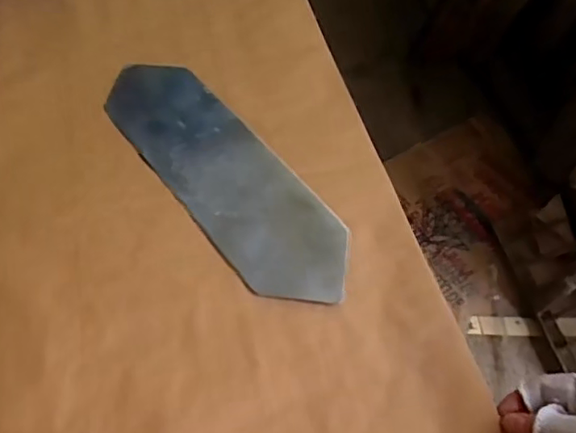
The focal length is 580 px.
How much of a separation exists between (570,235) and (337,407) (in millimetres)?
796

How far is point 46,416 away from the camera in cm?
41.0

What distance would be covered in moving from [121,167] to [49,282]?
12.5cm

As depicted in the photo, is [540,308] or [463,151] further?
[463,151]

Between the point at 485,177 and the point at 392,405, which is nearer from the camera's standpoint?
the point at 392,405

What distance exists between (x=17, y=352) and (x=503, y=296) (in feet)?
2.669

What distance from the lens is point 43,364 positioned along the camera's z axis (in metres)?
0.428

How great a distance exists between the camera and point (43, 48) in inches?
24.62

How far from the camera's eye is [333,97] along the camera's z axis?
0.590 m

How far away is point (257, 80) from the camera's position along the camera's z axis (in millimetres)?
610

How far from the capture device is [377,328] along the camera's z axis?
0.445 meters

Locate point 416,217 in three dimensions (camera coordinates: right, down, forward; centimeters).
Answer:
(24.7, 0.2, 112.4)

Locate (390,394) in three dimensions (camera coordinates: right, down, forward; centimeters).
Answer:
(7.3, 12.7, 41.6)

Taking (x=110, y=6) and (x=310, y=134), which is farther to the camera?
(x=110, y=6)

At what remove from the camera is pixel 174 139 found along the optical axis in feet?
1.812

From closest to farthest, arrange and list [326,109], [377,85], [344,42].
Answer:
[326,109], [377,85], [344,42]

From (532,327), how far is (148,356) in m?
0.743

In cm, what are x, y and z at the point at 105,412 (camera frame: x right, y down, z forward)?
(-12.9, 13.8, 41.3)

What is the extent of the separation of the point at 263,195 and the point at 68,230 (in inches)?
6.59

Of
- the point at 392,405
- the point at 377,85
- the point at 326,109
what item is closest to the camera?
the point at 392,405

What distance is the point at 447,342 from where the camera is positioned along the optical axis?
433mm

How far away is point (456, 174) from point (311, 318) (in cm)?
80.2

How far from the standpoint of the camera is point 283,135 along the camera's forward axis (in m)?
0.566
